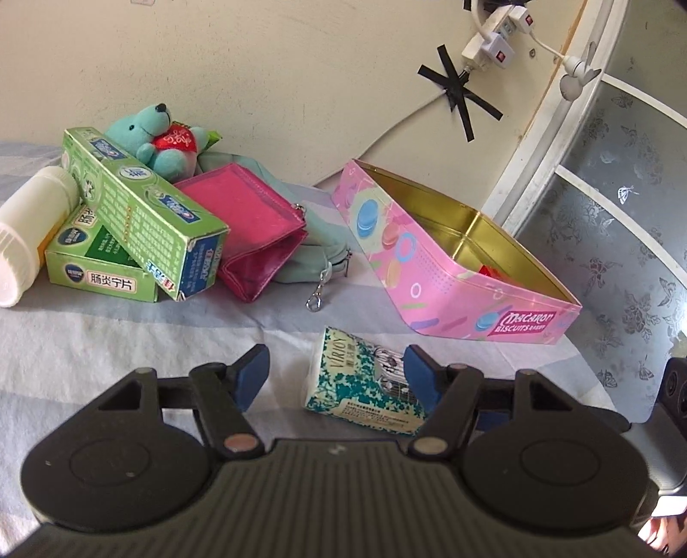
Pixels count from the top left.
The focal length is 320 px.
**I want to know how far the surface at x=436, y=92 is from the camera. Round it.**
Roughly 47 cm.

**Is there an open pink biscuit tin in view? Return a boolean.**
true

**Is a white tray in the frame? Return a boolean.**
false

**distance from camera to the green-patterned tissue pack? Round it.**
I'd say 17 cm.

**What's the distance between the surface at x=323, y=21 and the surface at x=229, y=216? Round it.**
That's roughly 34 cm.

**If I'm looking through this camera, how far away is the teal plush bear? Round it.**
I'd say 24 cm.

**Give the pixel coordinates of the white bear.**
I can't tell, because I don't see any white bear.

